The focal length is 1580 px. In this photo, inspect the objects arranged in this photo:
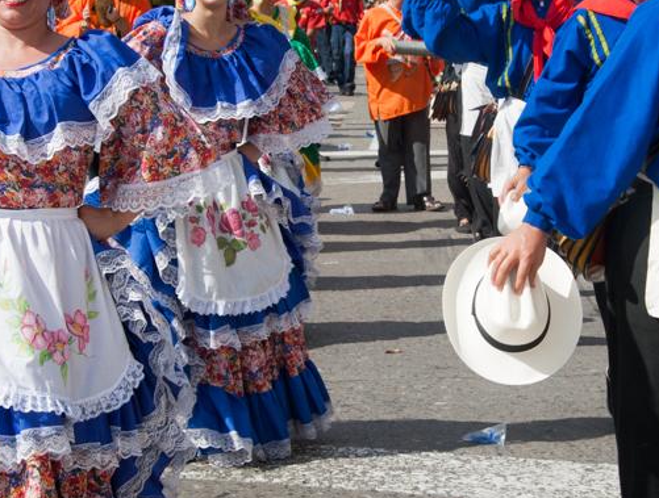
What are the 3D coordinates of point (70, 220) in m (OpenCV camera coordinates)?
(-0.68, -0.08, 4.15)

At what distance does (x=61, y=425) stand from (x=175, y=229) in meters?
2.24

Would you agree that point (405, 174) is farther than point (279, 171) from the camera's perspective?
Yes

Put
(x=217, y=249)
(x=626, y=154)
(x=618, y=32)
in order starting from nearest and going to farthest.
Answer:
(x=626, y=154)
(x=618, y=32)
(x=217, y=249)

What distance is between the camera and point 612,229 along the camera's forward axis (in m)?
4.14

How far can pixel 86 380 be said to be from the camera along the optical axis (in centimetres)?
407

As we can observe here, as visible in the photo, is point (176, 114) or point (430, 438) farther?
point (430, 438)

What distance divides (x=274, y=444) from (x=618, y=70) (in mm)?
2671

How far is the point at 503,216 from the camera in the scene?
496 cm

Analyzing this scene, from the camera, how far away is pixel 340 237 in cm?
1239

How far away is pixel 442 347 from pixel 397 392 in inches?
42.7

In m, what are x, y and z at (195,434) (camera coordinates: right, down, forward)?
(-0.51, 0.70, 5.99)

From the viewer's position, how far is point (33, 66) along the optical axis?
4.16 metres

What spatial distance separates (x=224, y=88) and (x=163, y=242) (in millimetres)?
656

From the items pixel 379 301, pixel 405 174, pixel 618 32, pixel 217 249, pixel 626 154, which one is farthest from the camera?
pixel 405 174

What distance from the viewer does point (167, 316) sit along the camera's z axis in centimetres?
443

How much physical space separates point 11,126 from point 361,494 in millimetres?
2187

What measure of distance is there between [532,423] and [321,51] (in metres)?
23.1

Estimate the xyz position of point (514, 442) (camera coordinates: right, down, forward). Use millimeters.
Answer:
(746, 777, 6353)

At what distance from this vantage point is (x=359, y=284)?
33.9 ft

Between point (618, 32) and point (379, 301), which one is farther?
point (379, 301)

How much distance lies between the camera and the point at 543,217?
3.91 m

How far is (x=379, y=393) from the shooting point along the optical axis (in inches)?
287
